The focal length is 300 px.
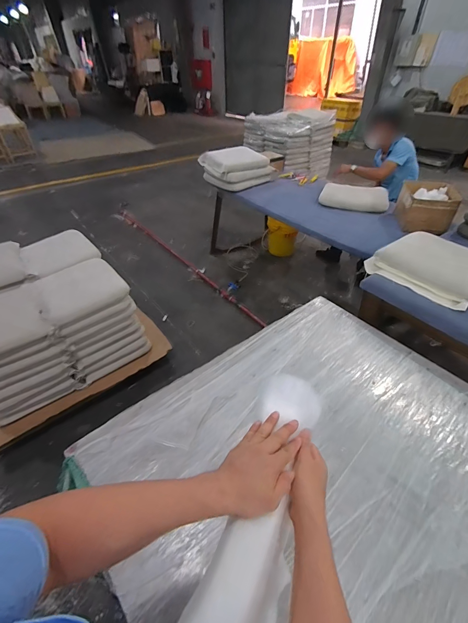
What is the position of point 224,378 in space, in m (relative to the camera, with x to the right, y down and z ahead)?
(-0.036, 0.248, 1.116)

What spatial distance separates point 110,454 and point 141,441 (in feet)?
0.313

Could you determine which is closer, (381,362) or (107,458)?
(107,458)

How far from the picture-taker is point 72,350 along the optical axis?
1.562 m

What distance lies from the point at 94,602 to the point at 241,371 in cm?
101.9

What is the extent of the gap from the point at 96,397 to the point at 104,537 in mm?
1549

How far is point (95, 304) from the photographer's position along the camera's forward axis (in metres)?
1.560

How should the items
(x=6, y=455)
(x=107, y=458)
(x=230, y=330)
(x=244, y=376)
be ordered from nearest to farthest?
1. (x=107, y=458)
2. (x=244, y=376)
3. (x=6, y=455)
4. (x=230, y=330)

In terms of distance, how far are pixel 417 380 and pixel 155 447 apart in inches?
36.43

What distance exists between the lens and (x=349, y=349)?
1.216 metres

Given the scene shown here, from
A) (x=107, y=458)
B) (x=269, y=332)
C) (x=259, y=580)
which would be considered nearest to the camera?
(x=259, y=580)

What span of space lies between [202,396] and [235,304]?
142.3 centimetres

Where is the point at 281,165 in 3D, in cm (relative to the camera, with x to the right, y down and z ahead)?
(40.4, -124.0, 255.6)

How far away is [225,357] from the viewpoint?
1.193 meters

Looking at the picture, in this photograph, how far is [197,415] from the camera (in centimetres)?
100.1

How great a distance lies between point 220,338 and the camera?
2151 mm

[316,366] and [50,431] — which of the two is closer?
[316,366]

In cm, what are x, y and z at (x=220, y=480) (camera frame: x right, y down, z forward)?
(-1.9, 24.6, 44.1)

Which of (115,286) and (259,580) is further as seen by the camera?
(115,286)

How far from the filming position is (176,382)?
43.30 inches

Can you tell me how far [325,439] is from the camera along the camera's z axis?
0.935 meters

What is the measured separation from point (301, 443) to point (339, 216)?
5.679ft

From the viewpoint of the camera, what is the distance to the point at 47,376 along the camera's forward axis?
153.7cm
